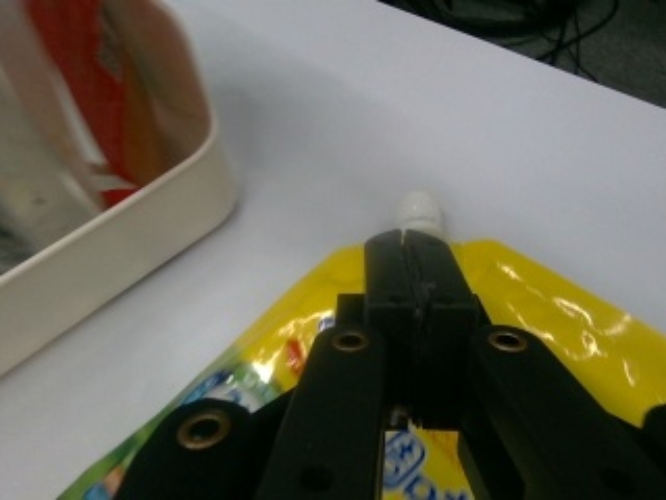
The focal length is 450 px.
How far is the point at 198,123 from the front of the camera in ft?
0.70

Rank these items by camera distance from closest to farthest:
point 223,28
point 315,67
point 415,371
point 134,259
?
point 415,371, point 134,259, point 315,67, point 223,28

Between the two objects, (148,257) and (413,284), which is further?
(148,257)

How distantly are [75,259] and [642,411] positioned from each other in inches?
8.02

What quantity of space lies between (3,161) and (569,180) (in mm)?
230

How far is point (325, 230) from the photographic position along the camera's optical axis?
218 mm

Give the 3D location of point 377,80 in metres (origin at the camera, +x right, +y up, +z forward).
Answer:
(0.028, 0.105, 0.278)

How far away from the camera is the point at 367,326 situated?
73 millimetres

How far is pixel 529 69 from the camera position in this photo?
0.26m

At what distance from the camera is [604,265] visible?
0.18 m

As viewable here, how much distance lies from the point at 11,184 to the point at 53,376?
0.09 meters

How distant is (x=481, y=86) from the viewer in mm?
259

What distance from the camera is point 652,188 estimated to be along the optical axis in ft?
0.66

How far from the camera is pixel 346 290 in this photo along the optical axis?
18.2cm

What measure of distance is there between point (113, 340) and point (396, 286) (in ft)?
0.54

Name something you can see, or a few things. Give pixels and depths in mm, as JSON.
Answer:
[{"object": "cream tray", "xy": [73, 271], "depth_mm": 182}, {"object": "white cap", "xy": [421, 211], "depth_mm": 193}]

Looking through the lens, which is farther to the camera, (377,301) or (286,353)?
(286,353)

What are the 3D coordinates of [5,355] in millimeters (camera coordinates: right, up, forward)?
(-131, -42, 188)
